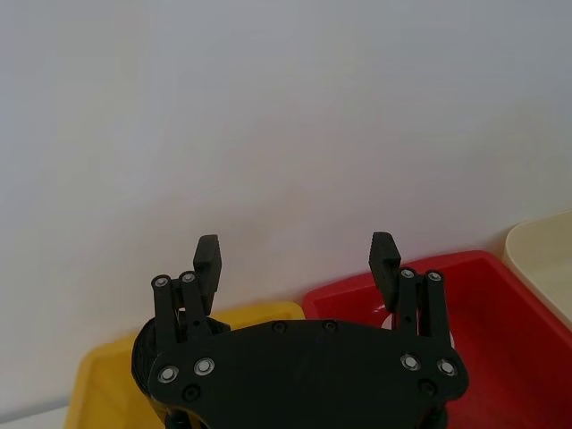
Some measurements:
Prompt: Not the pixel distance, the real one: how far is point 368,43 from point 79,194?
[A] 19.1 centimetres
[B] 51.8 centimetres
[C] 31.5 centimetres
[D] 11.6 centimetres
Response: [A]

Prompt: How far does point 52,239 lie from the point of view of this shot?
[A] 10.1 centimetres
[B] 4.9 centimetres
[C] 20.7 centimetres
Response: [C]

Prompt: Along the viewing direction, how far away is point 368,43?
[A] 34.0 centimetres
[B] 12.9 centimetres
[C] 20.9 centimetres
[D] 7.9 centimetres
Response: [C]

